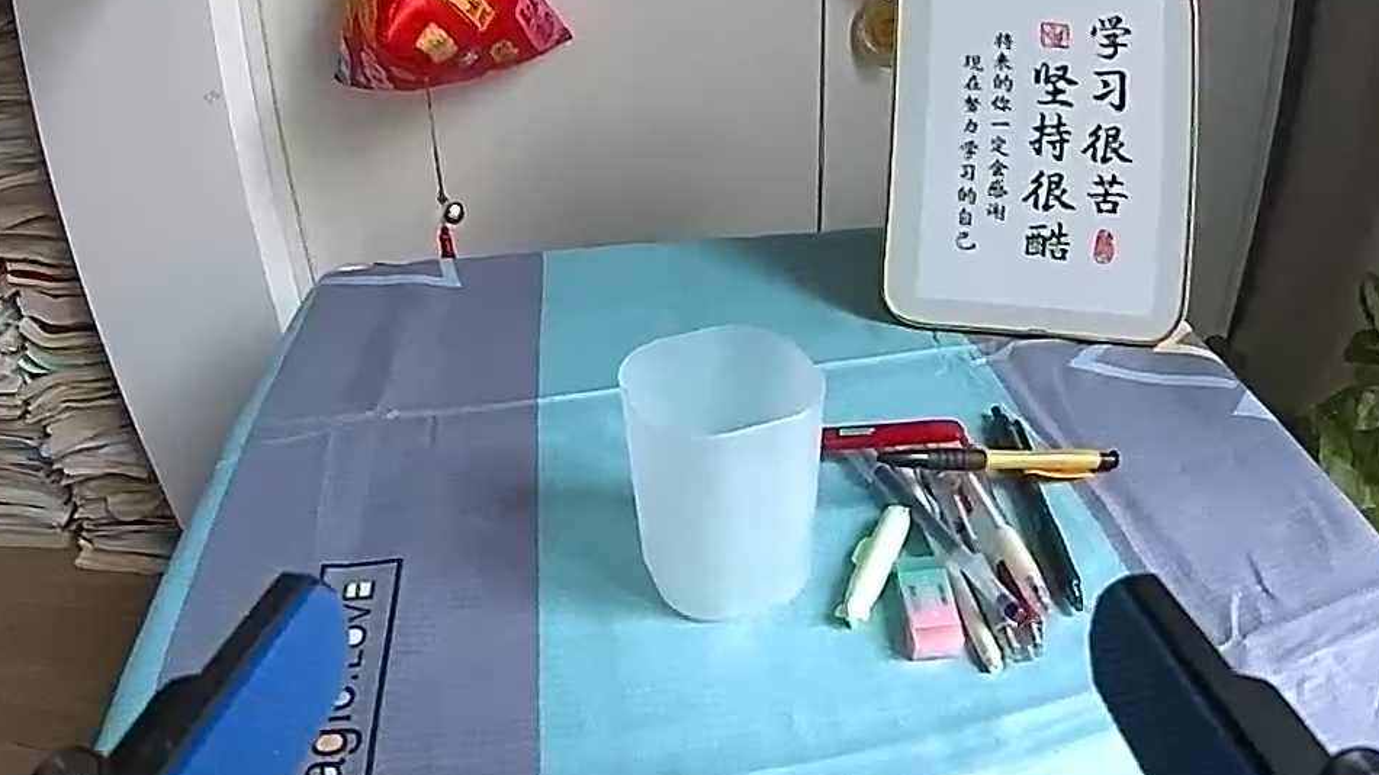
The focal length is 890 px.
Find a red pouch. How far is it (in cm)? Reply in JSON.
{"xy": [439, 6], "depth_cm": 59.8}
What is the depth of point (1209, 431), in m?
0.435
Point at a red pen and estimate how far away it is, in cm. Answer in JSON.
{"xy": [858, 437], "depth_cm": 41.9}
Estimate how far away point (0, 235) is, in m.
0.793
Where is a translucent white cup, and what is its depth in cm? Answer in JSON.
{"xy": [706, 457], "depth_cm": 29.9}
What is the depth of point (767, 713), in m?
0.301
